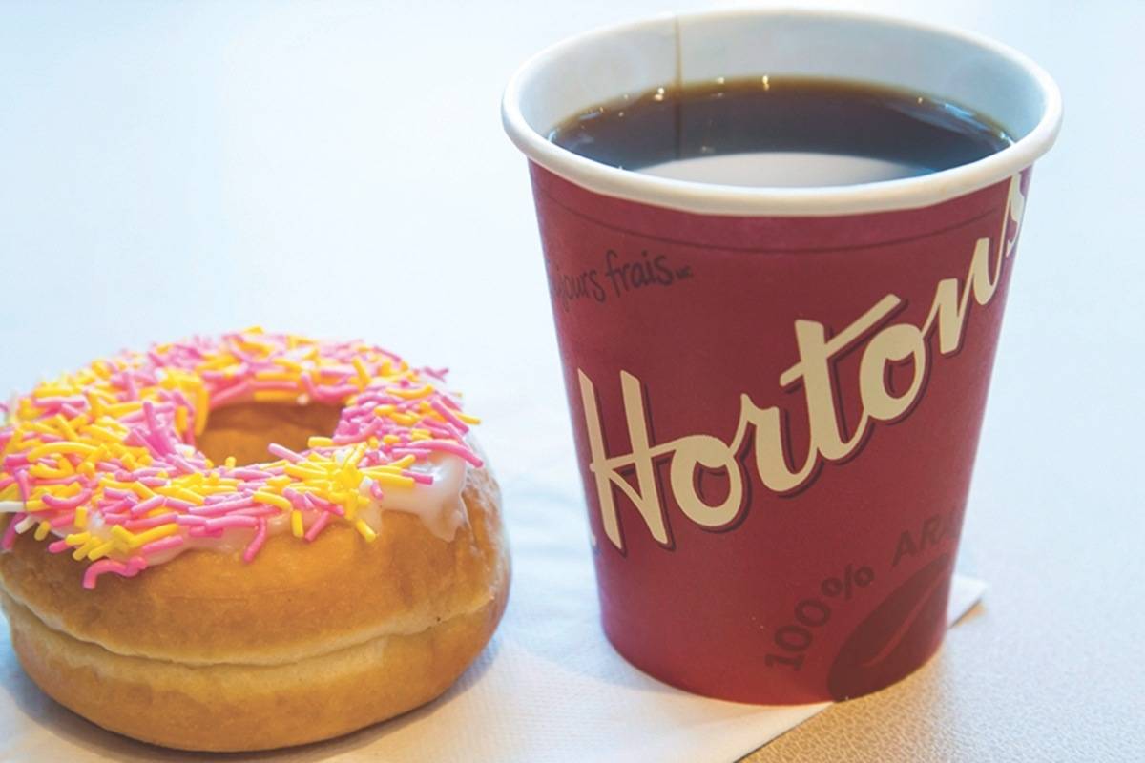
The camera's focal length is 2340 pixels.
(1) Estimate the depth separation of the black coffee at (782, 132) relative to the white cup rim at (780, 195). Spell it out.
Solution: Five centimetres.
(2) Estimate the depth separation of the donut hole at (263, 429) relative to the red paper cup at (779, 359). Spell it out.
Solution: Seven centimetres.
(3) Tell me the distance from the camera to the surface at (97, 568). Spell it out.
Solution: Thirty-eight centimetres.
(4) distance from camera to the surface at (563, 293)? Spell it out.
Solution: Thirty-nine centimetres.
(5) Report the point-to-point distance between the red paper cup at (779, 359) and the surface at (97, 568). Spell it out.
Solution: Twelve centimetres.
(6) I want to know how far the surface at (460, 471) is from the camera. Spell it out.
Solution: Forty-one centimetres.
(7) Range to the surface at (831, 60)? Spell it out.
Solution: Forty-one centimetres.
